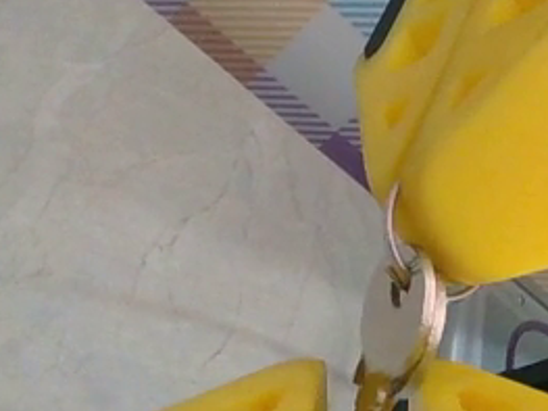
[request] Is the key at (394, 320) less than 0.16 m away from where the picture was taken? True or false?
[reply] True.
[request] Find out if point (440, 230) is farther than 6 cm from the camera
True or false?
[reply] True.
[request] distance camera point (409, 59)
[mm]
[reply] 107 mm.
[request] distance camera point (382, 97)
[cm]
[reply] 10.4 cm.
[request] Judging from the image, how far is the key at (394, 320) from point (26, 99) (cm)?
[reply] 45.8 cm.
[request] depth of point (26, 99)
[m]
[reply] 0.510 m.
